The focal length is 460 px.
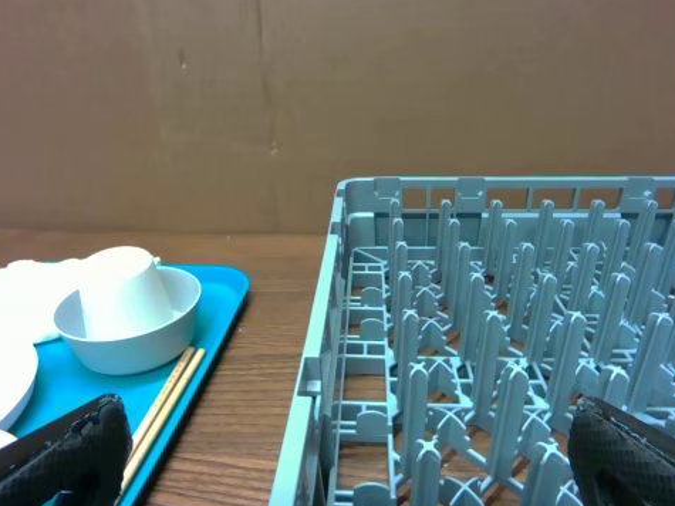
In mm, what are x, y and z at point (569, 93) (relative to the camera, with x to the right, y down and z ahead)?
(270, -186, 528)

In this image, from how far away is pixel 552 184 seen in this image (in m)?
0.501

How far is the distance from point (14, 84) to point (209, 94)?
0.261 metres

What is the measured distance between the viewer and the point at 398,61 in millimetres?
535

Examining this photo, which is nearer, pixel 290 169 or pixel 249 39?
pixel 249 39

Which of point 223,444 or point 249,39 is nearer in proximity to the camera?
point 223,444

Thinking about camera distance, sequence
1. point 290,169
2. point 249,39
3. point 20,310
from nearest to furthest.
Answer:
point 20,310 < point 249,39 < point 290,169

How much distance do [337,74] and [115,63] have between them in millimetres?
277

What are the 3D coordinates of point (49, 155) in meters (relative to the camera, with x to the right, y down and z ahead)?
(-0.400, -0.135, 0.643)

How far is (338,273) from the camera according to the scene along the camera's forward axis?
0.373 meters

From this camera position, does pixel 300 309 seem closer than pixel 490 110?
Yes

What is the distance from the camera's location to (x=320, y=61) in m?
0.545

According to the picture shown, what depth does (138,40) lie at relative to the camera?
0.557 m

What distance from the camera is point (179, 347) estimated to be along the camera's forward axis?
393 millimetres

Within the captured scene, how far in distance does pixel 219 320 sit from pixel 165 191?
280 millimetres

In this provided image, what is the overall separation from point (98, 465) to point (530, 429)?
0.247 metres

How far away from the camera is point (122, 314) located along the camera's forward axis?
0.369m

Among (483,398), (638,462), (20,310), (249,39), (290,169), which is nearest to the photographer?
(638,462)

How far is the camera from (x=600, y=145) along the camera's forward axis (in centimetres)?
55.0

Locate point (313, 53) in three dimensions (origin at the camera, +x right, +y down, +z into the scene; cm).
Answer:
(-2.8, -23.5, 54.2)

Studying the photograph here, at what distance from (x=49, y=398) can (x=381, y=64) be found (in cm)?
46.9

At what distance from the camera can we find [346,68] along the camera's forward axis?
546 millimetres

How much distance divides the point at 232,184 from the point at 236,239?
0.076 m
